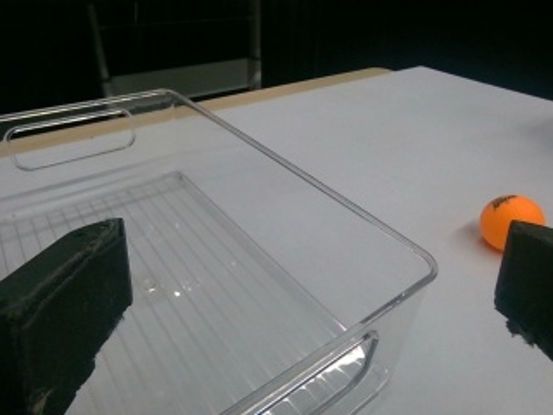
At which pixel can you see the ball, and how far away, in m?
(500, 218), 0.256 m

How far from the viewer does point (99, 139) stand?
419 millimetres

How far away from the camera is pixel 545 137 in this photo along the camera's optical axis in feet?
1.506

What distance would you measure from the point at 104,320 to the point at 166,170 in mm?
297

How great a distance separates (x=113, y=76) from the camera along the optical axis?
5.441 feet

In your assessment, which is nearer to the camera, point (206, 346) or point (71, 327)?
point (71, 327)

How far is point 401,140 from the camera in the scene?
0.437m

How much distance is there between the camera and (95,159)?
37.8 centimetres

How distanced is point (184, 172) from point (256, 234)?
114 mm

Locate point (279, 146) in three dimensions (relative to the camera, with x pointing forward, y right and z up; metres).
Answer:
(0.417, 0.003, 0.068)

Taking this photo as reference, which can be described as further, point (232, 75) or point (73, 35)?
point (232, 75)

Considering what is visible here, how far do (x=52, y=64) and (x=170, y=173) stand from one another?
103.0 cm

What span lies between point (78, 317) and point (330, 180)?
0.308 meters

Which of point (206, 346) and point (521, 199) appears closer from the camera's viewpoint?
point (206, 346)

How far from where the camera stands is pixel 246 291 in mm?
238

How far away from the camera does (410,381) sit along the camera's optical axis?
19.2 cm

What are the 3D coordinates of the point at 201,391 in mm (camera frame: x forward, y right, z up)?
(184, -37, -90)

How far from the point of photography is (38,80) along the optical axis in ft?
3.637
